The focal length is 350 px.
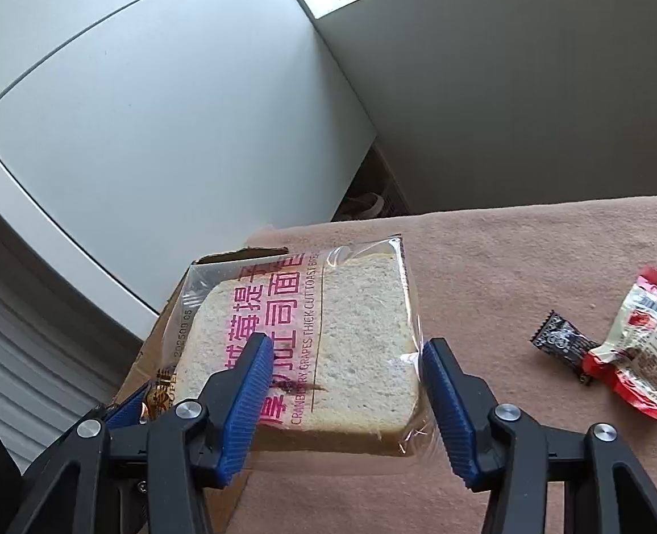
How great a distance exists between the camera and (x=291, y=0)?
56.5 centimetres

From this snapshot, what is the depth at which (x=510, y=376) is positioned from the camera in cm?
19.8

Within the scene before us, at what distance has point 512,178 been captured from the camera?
0.726 meters

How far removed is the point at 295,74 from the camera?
585 millimetres

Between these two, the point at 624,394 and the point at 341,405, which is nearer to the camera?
the point at 341,405

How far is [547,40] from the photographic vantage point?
17.28 inches

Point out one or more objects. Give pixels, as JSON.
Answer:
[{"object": "clear-wrapped thick white toast slice", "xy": [319, 350]}]

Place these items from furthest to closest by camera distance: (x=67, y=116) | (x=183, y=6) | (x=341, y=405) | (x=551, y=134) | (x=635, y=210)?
(x=551, y=134)
(x=183, y=6)
(x=67, y=116)
(x=635, y=210)
(x=341, y=405)

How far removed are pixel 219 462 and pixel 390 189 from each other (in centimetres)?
88.9

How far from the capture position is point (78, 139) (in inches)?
12.14

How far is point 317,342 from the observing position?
0.395ft

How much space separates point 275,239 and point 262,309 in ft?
1.076

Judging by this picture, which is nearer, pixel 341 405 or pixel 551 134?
pixel 341 405

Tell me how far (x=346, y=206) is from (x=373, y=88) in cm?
28.8

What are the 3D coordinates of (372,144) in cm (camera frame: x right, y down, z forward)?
(10.8, -30.2, 82.4)

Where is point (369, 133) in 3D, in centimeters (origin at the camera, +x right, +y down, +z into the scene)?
(9.6, -31.5, 78.1)

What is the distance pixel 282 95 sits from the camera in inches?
22.24

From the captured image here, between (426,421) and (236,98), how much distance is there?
529 mm
